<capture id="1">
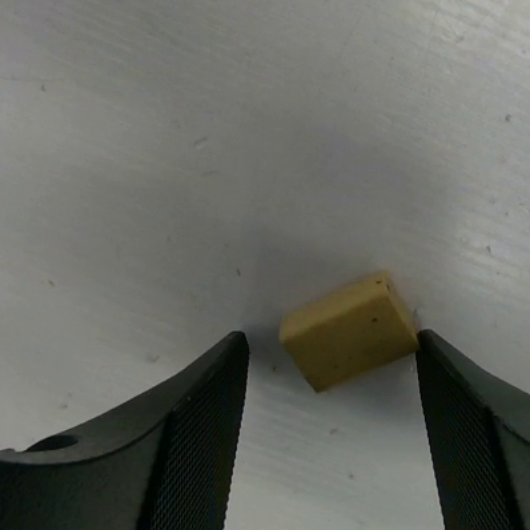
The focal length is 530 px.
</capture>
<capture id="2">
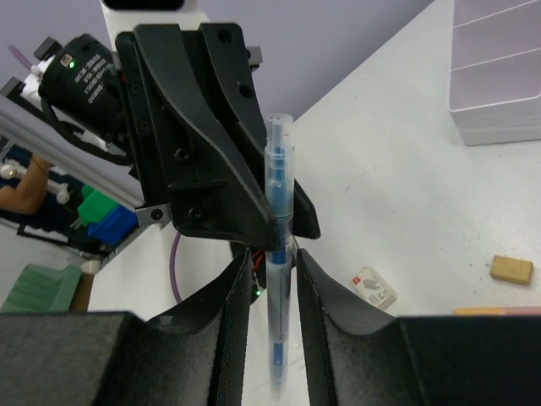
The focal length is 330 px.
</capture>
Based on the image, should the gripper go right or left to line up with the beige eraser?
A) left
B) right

B)

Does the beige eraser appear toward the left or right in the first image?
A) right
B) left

A)

